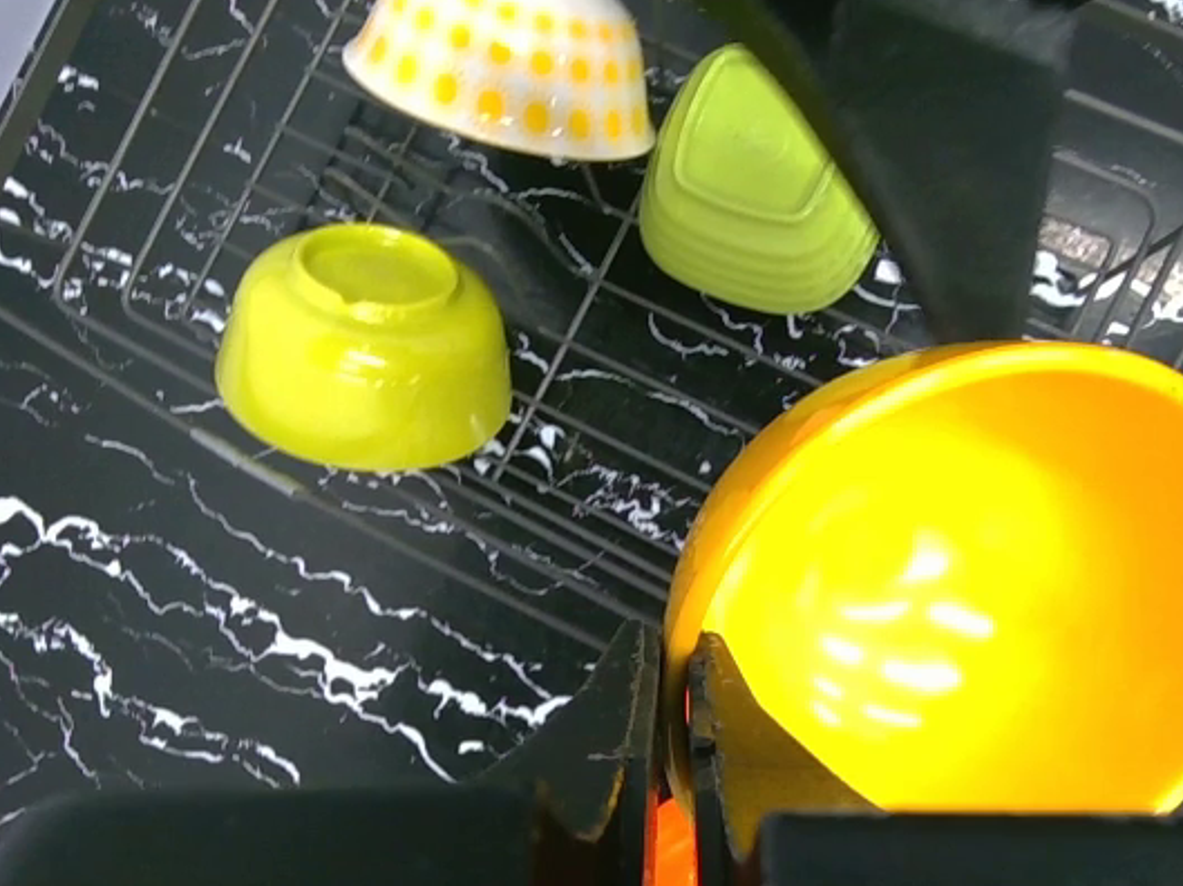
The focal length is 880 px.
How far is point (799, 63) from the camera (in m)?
0.160
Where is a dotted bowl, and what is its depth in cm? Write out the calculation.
Position in the image: (499, 63)
Endpoints: (349, 72), (642, 72)
Apparent size = 642 - 349 = 293 px
Actual size ~ 10.4 cm
Depth = focal length * actual size / apparent size = 880 * 10.4 / 293 = 31.2 cm
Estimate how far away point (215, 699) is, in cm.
41.4
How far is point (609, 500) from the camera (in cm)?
39.7
